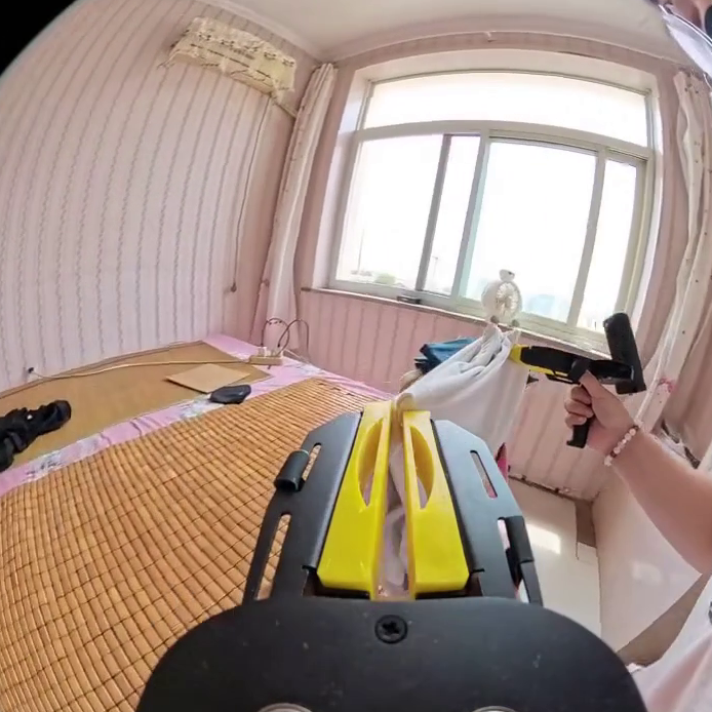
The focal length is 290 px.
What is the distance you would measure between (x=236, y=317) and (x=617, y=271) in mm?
2378

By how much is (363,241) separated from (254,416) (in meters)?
1.481

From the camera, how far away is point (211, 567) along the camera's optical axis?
0.378 meters

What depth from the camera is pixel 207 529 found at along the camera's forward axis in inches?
18.16

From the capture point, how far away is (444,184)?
1.575 m

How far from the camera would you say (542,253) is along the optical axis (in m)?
1.292

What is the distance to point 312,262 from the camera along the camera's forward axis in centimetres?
200.8

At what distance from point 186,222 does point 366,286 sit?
1242mm

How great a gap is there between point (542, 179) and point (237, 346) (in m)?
1.988

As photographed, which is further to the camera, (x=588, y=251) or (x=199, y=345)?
(x=199, y=345)

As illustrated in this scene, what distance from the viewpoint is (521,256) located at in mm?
1363

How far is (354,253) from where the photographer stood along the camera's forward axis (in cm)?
202.4

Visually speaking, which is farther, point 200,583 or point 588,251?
point 588,251

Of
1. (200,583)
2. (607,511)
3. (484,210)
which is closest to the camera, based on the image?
(200,583)

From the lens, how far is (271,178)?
1902mm

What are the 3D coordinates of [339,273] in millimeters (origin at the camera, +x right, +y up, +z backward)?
(-132, 602, -2099)

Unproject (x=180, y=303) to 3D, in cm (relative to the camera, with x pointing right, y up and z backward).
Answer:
(-111.9, 36.1, -167.9)

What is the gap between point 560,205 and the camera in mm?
1183

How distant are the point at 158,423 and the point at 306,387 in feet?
1.950

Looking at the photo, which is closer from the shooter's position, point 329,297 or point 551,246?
point 551,246

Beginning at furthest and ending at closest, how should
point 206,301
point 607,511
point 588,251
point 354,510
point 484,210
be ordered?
point 206,301 → point 484,210 → point 588,251 → point 607,511 → point 354,510

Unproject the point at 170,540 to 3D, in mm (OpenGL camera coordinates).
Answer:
(-369, -323, -419)
